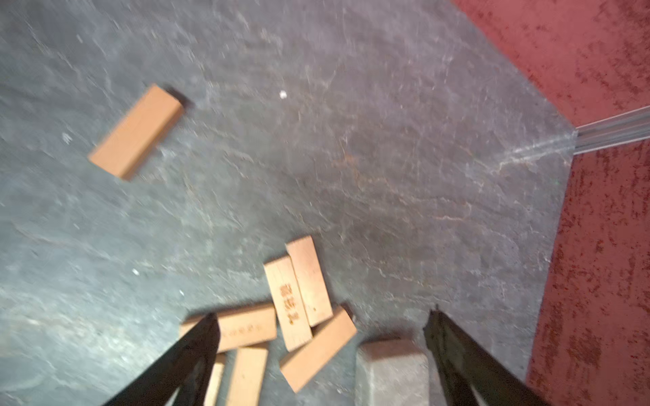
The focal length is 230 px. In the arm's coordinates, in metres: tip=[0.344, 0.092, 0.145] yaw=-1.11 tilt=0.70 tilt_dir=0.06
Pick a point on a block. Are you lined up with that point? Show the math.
Block: pixel (301, 250)
Where the gripper would land if lowered straight down: (281, 280)
Offset right in the picture ≈ 0.018 m
Offset up in the picture ≈ 0.026 m
Picture right, in the arm's axes = (cos(yaw), sin(yaw)) = (cos(-1.11), sin(-1.11)) = (0.445, -0.896)
Picture up, in the arm's axes = (-sin(yaw), cos(yaw)) = (0.896, 0.445)
Move = offset right × picture right + offset up × picture up = 0.018 × (0.445, -0.896) + 0.026 × (0.896, 0.445) = (0.031, -0.005) m
Goal = tip + move = (0.344, 0.092) + (0.031, -0.005) = (0.375, 0.087) m
Length of the move = √(0.031² + (-0.005)²) = 0.031 m
Lined up (within 0.02 m)? 0.031 ≥ 0.02, so no
